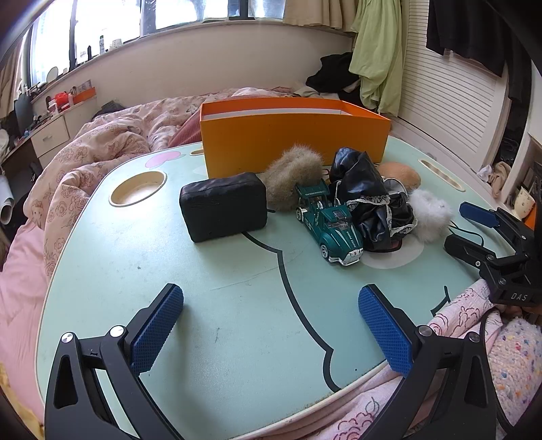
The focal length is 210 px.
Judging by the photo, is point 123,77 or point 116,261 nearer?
point 116,261

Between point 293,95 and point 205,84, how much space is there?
54.6cm

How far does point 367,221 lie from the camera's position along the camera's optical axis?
130mm

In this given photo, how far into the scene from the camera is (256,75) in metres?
1.044

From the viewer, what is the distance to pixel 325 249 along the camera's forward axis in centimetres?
13.1

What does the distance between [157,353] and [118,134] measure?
0.542 m

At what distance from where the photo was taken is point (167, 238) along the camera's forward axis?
147 mm

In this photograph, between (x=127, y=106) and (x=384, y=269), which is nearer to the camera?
(x=384, y=269)

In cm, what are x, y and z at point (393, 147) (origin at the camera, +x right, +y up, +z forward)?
(22.5, 14.6, 31.2)

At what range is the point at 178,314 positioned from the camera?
3.85 inches

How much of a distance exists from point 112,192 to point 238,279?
204 mm

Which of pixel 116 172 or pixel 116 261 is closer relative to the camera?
pixel 116 261

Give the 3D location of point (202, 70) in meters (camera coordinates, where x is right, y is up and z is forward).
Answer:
(-0.402, 0.943, 0.938)

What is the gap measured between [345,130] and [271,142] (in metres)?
0.087

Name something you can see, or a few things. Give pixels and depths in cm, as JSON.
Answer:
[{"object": "mint-green lap table", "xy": [203, 288], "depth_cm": 11.7}, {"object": "crumpled black cloth", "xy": [368, 193], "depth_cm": 13.0}, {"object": "black pouch", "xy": [224, 206], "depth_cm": 13.0}, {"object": "tan fluffy scrunchie", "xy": [291, 176], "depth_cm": 15.5}, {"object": "green toy car", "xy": [327, 225], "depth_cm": 13.0}, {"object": "orange box", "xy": [295, 135], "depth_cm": 19.9}]

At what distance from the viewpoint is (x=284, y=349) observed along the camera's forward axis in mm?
90

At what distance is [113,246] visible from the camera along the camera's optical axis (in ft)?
0.454

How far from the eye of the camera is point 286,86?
1.118 meters
